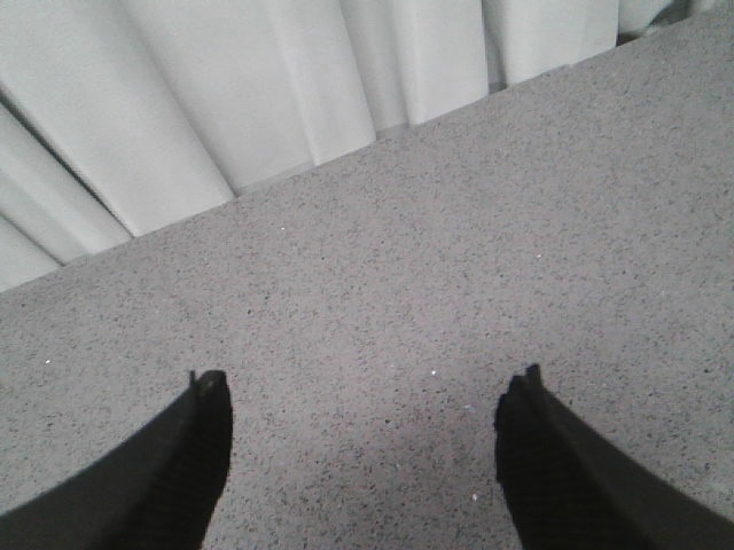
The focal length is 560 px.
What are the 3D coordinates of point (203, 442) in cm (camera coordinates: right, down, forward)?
(-2.7, 3.1, 9.4)

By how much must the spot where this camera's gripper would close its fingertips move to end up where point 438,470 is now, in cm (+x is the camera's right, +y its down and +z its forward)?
(5.0, 11.9, 28.0)

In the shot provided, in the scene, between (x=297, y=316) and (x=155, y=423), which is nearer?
(x=155, y=423)

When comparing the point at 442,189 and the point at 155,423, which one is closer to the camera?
the point at 155,423

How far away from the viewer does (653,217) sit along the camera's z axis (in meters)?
0.49

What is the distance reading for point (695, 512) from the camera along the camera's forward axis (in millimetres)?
70

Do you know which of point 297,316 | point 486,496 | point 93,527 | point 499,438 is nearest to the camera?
point 93,527

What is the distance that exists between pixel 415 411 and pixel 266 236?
8.63 inches

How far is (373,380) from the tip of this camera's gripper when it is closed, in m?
0.33

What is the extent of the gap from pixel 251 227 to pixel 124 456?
1.555 feet

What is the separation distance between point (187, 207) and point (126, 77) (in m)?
0.15

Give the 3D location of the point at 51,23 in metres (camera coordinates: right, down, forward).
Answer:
(-0.208, -0.150, 0.374)

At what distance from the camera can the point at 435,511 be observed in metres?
0.38

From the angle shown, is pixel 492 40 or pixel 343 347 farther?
pixel 492 40

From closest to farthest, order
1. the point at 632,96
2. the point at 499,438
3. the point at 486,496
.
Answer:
the point at 499,438, the point at 486,496, the point at 632,96

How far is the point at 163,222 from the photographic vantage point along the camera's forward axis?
0.55 metres

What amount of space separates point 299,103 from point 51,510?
0.46 meters

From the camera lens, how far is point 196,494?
9.2 cm

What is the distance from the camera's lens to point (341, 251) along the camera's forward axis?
0.51 meters

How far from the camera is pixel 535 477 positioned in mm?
95

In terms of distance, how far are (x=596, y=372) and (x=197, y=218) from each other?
0.38 metres

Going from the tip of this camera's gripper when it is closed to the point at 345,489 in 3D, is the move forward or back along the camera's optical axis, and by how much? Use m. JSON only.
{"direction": "forward", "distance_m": 0.282}

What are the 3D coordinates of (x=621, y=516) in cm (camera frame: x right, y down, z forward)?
(3.0, 3.2, 6.8)

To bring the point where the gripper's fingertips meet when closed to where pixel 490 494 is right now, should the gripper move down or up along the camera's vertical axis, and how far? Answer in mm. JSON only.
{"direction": "down", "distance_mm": 130}

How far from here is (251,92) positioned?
487 mm

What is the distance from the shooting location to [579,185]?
0.52 meters

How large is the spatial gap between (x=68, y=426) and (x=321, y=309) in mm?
220
